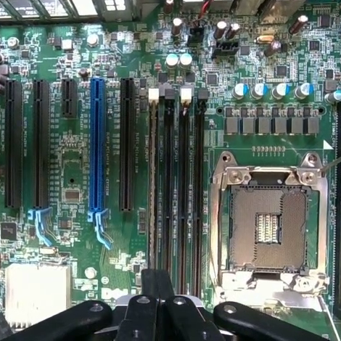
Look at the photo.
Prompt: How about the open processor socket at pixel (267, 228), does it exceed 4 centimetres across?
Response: Yes.

